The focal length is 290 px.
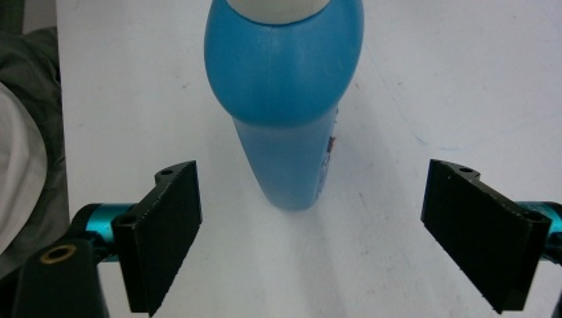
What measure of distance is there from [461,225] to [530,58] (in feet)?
0.92

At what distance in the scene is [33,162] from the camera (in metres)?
0.29

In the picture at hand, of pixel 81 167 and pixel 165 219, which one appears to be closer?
pixel 165 219

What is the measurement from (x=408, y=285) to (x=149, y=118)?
26.0 centimetres

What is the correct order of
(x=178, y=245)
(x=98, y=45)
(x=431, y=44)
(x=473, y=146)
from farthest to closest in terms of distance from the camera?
(x=98, y=45) > (x=431, y=44) > (x=473, y=146) > (x=178, y=245)

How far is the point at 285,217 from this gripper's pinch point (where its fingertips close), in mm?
125

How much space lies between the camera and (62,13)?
32.3 cm

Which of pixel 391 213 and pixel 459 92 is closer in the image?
pixel 391 213

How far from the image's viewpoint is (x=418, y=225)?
22.2cm

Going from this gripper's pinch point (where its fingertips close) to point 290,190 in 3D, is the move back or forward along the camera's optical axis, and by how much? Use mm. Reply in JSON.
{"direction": "forward", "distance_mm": 54}

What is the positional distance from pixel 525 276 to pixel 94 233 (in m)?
0.10

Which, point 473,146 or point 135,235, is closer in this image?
point 135,235

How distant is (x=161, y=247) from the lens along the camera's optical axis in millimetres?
74

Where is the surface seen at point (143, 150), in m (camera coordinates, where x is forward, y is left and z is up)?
(0.259, 0.123, 0.007)

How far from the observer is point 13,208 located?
267 mm

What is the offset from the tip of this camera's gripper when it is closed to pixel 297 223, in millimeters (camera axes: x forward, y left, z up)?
(116, -5, -45)

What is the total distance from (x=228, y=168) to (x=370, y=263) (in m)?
0.14

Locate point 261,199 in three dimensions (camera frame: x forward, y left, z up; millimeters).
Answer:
(237, 15, -33)

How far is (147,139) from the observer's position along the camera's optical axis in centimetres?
26.3

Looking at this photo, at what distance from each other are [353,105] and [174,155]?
166 mm

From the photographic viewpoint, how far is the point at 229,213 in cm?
23.5

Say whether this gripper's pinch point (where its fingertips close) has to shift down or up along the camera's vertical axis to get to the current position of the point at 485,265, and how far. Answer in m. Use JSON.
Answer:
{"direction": "down", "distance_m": 0.021}

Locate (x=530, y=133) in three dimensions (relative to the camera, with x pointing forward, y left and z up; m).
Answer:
(0.240, -0.210, 0.021)

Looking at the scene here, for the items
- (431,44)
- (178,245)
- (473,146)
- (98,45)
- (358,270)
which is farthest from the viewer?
(98,45)

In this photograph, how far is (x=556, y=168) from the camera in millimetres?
229

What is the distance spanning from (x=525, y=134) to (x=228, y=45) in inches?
10.64

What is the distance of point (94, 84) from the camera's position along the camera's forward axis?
28.8 centimetres
